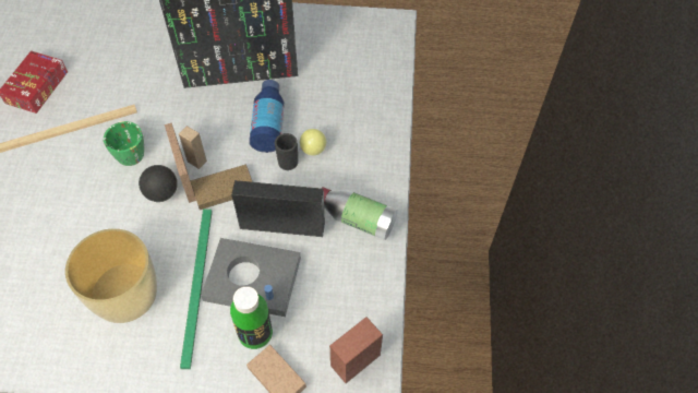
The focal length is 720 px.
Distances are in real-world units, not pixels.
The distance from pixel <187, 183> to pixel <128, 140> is 162 millimetres.
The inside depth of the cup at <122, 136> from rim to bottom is 43 millimetres.
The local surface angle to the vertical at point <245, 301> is 89 deg.
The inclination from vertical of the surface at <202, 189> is 90 deg.
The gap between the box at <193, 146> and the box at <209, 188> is 26 millimetres.
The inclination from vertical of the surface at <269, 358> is 90 deg.
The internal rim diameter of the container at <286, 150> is 29 millimetres.
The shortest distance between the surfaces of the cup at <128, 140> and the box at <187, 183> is 39 millimetres.
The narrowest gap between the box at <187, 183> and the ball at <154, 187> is 6 millimetres.
